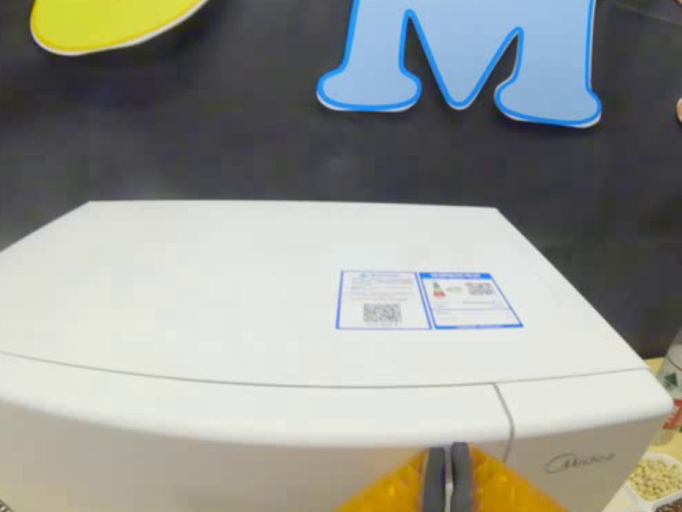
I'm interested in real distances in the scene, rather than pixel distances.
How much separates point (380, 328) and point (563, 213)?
43.9cm

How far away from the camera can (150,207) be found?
0.353 m

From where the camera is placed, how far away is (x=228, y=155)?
51.1cm

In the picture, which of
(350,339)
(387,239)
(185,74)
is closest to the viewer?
(350,339)

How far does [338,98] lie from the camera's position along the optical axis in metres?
0.491

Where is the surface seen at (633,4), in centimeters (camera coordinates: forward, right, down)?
(40.5, 36.9, -40.1)

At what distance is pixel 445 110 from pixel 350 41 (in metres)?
0.151

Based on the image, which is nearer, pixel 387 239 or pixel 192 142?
pixel 387 239

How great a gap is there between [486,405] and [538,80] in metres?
0.488

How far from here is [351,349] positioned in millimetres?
181

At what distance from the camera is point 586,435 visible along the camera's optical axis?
13.9cm

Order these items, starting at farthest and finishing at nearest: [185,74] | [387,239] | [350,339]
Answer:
[185,74], [387,239], [350,339]

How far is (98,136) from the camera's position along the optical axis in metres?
0.468

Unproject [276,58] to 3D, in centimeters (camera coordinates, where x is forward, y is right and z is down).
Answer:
(46.5, -8.7, -25.8)

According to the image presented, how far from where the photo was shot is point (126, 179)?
0.508m

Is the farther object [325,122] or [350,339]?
[325,122]

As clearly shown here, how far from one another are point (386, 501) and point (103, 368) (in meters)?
0.129

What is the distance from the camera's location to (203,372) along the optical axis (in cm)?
16.5

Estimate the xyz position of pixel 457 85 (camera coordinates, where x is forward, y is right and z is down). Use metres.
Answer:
(0.484, 0.132, -0.237)

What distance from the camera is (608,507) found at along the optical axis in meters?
0.303

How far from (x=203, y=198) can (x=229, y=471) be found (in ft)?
1.477

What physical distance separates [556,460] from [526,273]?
0.134 m

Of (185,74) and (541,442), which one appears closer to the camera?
(541,442)
